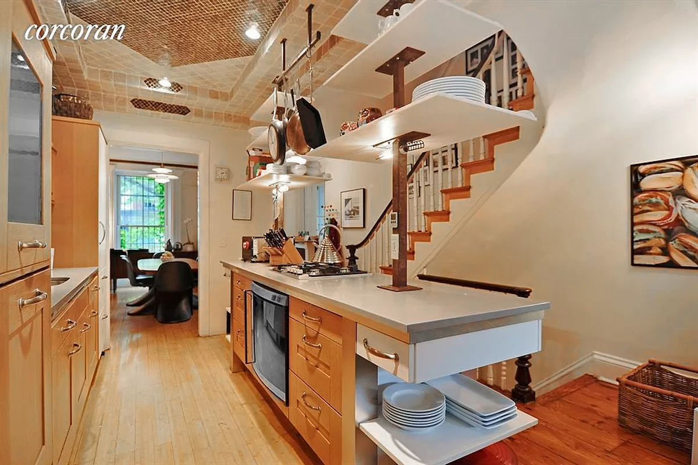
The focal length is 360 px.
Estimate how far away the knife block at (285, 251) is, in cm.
301.0
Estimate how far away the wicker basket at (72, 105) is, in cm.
314.5
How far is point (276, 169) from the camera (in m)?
2.949
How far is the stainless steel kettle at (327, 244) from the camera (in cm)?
266.0
